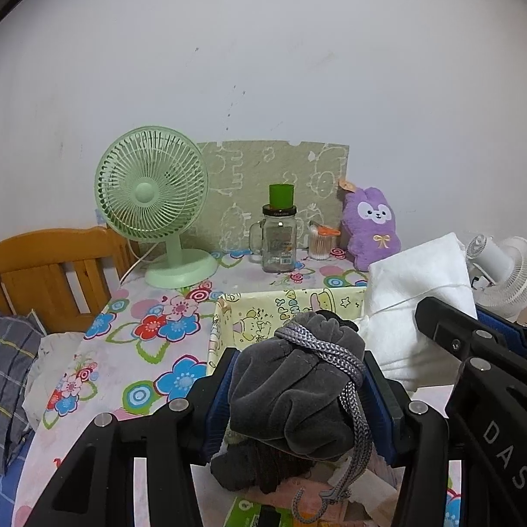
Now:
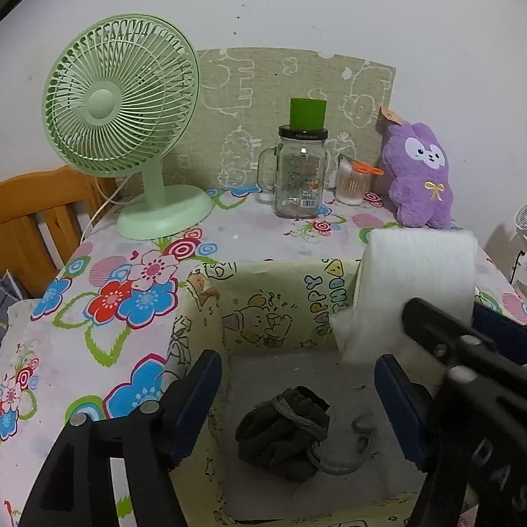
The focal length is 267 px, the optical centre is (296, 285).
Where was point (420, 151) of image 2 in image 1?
[369, 211]
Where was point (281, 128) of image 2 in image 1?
[264, 208]
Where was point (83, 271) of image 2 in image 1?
[124, 308]
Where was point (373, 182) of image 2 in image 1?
[339, 239]
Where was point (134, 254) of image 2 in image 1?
[164, 298]
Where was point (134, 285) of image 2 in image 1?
[168, 317]
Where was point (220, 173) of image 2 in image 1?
[221, 240]
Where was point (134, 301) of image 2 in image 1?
[169, 327]
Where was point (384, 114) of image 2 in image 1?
[341, 185]
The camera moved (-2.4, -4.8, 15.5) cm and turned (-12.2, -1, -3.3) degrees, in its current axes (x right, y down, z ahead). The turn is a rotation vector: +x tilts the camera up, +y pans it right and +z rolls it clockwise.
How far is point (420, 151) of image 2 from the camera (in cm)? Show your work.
Same point in image 1: (369, 211)
Lens distortion: too large to triangulate
Depth ≈ 39.6 cm
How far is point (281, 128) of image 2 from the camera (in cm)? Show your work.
Same point in image 1: (264, 208)
Lens distortion: too large to triangulate
Depth ≈ 32.7 cm
